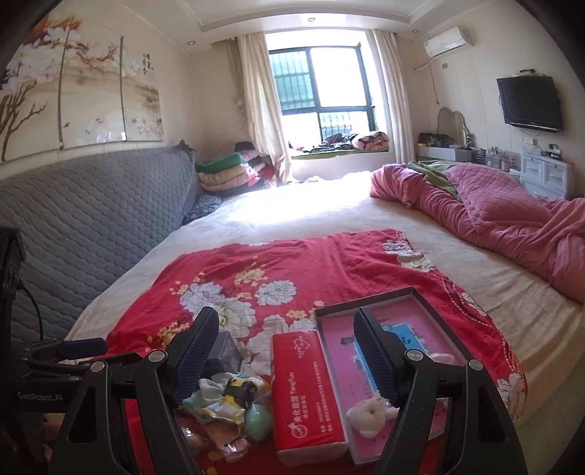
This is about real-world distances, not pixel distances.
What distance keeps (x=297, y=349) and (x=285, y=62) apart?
4.017 meters

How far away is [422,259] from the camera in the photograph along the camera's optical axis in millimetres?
565

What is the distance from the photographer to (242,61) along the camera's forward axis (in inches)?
81.09

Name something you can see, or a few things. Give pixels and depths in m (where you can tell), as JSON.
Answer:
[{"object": "red tissue pack", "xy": [307, 391], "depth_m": 0.217}, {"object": "grey quilted headboard", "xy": [91, 205]}]

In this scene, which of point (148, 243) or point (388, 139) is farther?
point (388, 139)

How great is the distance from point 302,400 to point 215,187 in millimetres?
1952

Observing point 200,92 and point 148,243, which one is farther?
point 200,92

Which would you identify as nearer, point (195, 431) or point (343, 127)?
point (195, 431)

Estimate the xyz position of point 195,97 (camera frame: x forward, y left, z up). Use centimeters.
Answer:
(233.4, 125.3, 206.1)

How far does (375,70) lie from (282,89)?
150.3 centimetres

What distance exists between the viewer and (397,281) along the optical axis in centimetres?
48.6

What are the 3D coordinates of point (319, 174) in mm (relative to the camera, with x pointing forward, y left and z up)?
(2840, -403, 990)

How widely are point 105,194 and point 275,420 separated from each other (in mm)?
1088

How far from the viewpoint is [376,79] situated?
7.817ft

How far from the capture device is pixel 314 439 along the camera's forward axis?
161 mm

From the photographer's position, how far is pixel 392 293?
0.425 m

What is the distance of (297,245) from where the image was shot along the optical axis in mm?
762

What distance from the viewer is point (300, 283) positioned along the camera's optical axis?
1.867 feet
